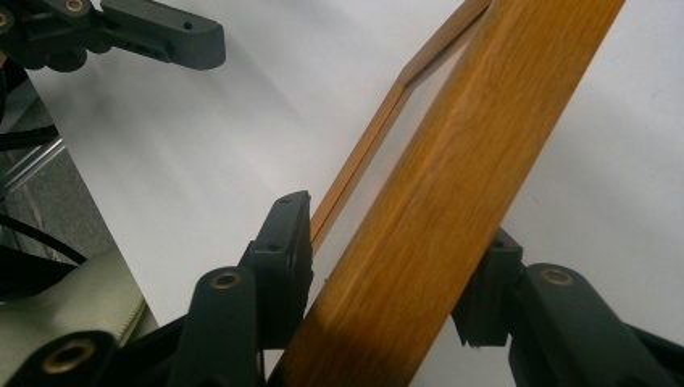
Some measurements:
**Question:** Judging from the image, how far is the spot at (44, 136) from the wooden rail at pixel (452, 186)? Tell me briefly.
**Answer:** 61in

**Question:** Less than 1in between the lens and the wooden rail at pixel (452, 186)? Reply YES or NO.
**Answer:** NO

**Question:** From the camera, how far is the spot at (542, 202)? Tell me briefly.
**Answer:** About 7in.

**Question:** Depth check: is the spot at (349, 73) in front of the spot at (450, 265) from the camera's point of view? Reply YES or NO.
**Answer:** NO

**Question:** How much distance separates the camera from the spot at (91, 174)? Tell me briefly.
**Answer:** I'd estimate 9in.

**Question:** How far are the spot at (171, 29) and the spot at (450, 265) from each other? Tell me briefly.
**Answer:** I get 5in.

